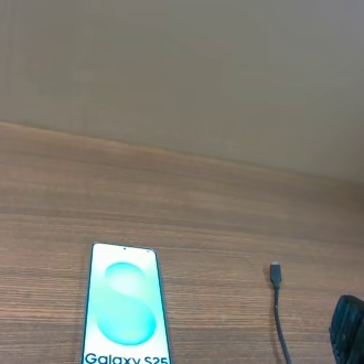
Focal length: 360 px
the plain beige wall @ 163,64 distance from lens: 0.576 metres
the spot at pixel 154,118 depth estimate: 0.622 metres
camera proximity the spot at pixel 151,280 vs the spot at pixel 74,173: The spot at pixel 151,280
